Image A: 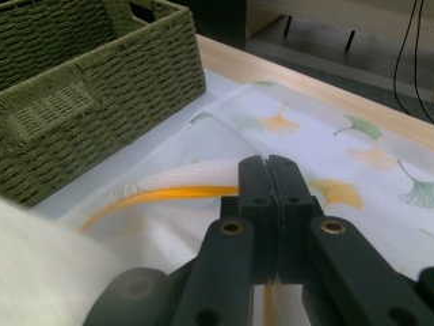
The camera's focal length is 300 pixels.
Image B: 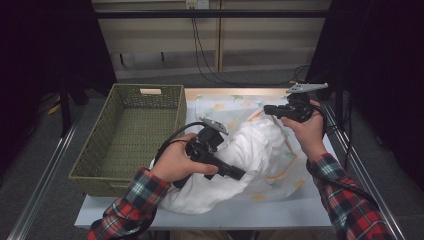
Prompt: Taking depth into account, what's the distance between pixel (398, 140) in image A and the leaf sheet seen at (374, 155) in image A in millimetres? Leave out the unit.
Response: 42

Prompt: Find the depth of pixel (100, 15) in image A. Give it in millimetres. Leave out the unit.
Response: 537

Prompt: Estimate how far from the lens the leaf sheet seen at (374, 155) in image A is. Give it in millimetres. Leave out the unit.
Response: 312

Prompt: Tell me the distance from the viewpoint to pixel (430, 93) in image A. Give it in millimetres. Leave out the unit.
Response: 1280

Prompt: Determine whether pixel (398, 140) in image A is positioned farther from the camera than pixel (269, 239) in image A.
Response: Yes

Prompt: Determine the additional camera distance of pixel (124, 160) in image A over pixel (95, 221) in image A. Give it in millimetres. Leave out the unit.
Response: 63

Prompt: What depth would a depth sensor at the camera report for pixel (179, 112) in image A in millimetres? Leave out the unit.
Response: 419

